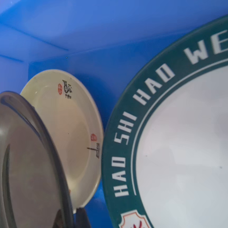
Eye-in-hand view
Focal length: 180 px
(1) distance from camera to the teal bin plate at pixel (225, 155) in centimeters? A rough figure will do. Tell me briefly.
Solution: 13cm from the camera.
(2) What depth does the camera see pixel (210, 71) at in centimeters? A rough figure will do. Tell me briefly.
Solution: Its depth is about 13cm.
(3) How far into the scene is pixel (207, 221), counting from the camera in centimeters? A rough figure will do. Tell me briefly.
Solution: 13cm or so.
